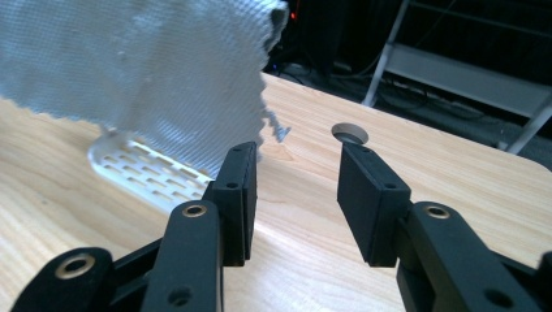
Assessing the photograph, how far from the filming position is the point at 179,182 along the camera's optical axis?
269mm

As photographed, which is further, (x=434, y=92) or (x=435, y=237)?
(x=434, y=92)

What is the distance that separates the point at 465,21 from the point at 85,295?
1943 mm

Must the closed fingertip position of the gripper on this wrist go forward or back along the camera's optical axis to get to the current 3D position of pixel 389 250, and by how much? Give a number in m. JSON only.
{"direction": "back", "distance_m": 0.033}

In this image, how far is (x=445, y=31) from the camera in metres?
1.552

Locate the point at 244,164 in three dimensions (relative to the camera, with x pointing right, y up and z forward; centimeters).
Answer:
(-1.0, -0.3, 8.7)

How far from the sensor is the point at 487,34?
1.489 m

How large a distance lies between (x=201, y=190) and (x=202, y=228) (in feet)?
0.684

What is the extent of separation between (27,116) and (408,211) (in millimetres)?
437

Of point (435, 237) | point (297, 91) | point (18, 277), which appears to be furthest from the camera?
point (297, 91)

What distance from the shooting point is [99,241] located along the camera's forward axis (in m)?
0.232

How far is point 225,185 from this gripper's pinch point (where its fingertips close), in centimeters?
4.3

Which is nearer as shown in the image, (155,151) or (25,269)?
(25,269)

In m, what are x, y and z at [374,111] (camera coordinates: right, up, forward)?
(0.149, 0.067, 0.426)

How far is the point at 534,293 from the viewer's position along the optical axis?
0.057m

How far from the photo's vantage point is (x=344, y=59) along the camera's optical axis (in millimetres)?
1949

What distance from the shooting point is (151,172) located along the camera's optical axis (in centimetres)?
27.7

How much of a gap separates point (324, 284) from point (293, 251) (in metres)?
0.036

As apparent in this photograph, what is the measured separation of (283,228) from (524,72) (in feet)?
6.131

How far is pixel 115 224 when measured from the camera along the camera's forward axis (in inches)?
9.64

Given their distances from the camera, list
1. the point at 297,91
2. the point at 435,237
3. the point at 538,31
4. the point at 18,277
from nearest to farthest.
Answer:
the point at 435,237, the point at 18,277, the point at 297,91, the point at 538,31

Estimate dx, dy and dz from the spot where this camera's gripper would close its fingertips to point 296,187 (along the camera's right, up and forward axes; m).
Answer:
(0.013, -0.027, 0.183)

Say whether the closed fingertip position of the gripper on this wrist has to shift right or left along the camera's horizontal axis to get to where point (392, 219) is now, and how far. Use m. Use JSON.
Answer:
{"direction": "right", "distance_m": 0.022}

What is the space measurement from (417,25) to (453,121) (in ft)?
1.924

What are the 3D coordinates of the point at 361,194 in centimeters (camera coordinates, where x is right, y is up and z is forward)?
(2.6, -1.2, 8.5)

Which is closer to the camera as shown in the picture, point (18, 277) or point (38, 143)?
point (18, 277)

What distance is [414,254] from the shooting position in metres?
0.067
